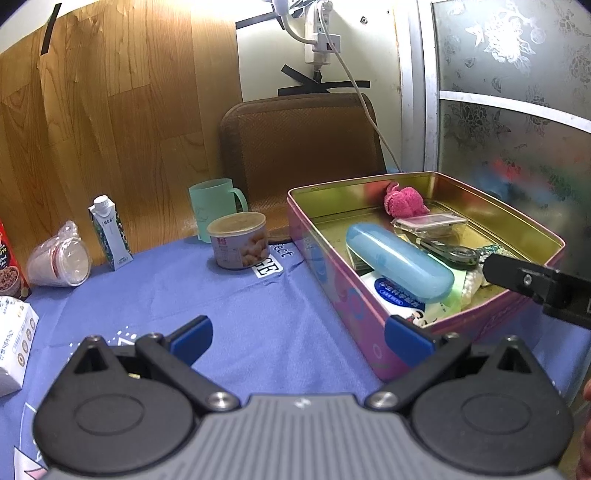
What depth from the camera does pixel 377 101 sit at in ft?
1.91

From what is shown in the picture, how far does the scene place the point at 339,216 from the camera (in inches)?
17.81

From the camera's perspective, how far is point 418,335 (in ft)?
0.35

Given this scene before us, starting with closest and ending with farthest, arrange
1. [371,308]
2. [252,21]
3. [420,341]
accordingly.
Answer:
1. [420,341]
2. [371,308]
3. [252,21]

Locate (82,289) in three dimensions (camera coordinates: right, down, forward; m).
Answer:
(-0.369, 0.061, 0.351)

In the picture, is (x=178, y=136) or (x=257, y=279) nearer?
(x=257, y=279)

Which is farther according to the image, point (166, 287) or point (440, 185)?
point (440, 185)

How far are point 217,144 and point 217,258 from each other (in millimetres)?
254

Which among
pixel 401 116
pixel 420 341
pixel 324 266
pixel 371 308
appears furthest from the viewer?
pixel 401 116

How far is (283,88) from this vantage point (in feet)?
1.60

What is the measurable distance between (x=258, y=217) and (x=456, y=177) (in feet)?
1.68

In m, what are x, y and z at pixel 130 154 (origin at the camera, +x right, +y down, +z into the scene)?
(-0.329, -0.187, 0.427)

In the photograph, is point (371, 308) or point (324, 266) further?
point (324, 266)

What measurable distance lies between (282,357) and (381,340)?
0.302 ft

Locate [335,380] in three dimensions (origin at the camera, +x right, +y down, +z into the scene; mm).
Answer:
(27, 105, 210)

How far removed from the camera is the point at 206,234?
450mm

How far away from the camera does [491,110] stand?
1.386 feet

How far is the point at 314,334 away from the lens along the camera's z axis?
0.838 feet

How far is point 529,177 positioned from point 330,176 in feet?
1.43

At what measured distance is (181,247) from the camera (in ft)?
1.46

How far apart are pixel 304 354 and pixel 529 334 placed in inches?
9.47

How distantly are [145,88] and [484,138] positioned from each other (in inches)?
27.47

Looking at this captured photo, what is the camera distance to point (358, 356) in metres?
0.23
